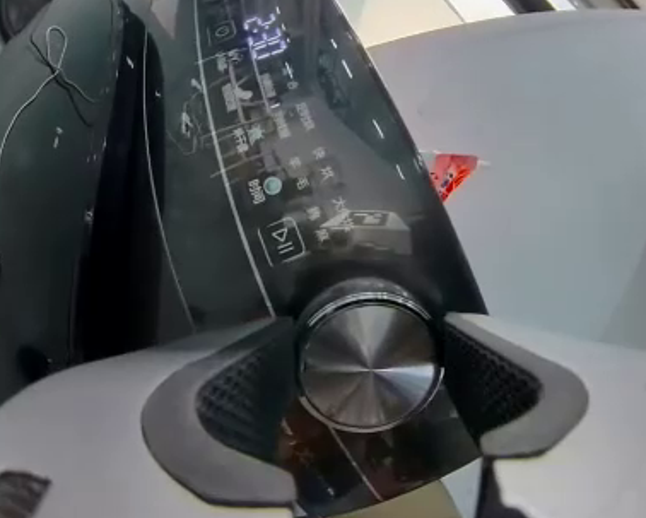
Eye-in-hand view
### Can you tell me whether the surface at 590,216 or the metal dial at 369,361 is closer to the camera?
The metal dial at 369,361.

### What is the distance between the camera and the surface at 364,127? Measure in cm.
10.0 centimeters.

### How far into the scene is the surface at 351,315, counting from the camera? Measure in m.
0.095 meters.

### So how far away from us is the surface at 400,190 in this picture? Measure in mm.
101 millimeters.

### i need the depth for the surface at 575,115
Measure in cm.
66.7 centimeters.

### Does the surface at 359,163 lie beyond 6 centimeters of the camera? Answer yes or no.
Yes.

